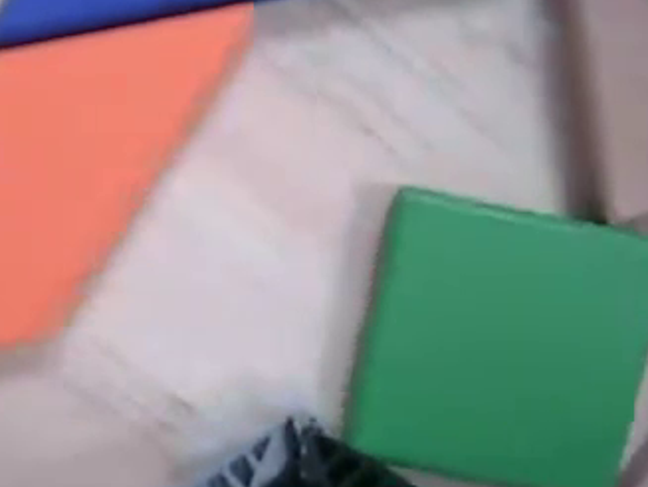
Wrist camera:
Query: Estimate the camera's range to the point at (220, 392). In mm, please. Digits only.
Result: 131
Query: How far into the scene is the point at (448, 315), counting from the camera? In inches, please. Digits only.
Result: 4.8
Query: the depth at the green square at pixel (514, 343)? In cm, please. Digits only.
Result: 12.3
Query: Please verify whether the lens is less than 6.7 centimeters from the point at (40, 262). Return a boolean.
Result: false
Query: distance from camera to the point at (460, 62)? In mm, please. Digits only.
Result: 127
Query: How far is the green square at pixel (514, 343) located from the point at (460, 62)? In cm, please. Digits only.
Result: 4.0
